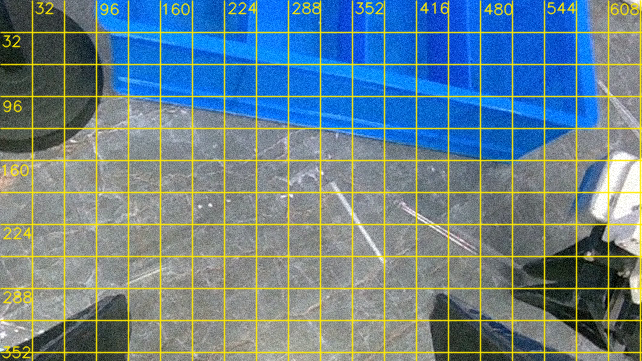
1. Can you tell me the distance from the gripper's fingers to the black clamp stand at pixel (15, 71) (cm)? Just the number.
28.7
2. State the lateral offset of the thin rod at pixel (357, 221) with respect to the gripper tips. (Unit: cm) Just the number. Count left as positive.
-5.7
